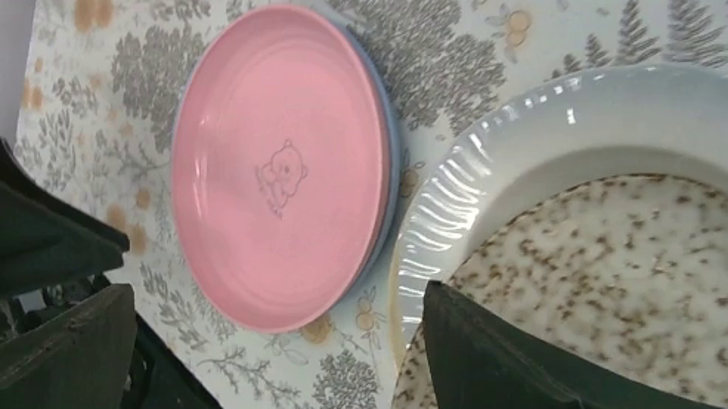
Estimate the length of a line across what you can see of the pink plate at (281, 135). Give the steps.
True size ≈ 19.2 cm
Edges: (273, 6), (287, 329)
Size in pixels = √((287 − 273)² + (329 − 6)²) = 323 px
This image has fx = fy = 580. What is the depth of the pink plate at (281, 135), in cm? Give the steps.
Depth = focal length × true size / size in pixels = 580 × 19.2 / 323 = 34.5 cm
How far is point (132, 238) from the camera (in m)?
0.53
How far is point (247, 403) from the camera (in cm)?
43.1
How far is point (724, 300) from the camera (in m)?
0.20
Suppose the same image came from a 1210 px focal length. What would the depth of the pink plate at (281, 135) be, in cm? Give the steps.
Depth = focal length × true size / size in pixels = 1210 × 19.2 / 323 = 71.9 cm
